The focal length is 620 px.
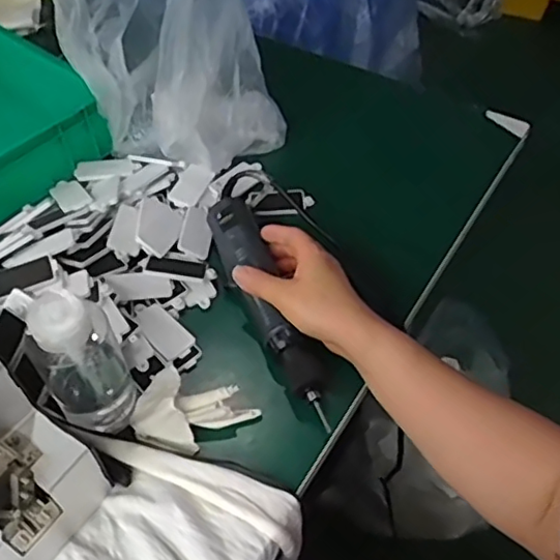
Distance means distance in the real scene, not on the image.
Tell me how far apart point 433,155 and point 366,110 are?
4.36 inches

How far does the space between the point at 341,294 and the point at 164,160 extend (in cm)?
28.2

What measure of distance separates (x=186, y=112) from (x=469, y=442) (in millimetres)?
426

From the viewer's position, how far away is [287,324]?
1.762 ft

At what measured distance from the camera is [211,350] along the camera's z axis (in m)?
0.569

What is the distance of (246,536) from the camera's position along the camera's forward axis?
0.461 meters

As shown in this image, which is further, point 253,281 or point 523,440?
point 253,281

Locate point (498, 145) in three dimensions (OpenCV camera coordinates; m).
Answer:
(0.268, -0.164, 0.780)

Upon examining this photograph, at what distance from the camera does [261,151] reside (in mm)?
718

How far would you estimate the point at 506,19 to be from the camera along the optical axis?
89.32 inches

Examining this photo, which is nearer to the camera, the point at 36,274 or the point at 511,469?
the point at 511,469

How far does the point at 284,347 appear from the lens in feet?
1.753

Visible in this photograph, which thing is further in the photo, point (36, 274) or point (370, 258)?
point (370, 258)

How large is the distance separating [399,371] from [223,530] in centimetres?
18.3

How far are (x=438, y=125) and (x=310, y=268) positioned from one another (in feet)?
1.246

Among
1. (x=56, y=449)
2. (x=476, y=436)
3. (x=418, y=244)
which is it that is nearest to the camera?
(x=56, y=449)

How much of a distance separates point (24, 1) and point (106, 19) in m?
0.343

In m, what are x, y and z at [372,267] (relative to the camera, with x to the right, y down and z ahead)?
(0.159, -0.021, 1.086)

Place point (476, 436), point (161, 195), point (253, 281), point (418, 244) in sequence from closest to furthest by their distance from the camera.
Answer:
point (476, 436) < point (253, 281) < point (161, 195) < point (418, 244)

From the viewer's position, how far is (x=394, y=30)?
126.0 cm

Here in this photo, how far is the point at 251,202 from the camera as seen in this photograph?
0.669 metres

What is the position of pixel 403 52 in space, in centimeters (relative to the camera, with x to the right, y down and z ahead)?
(25.0, -46.2, 129.9)

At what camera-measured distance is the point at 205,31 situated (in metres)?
0.628
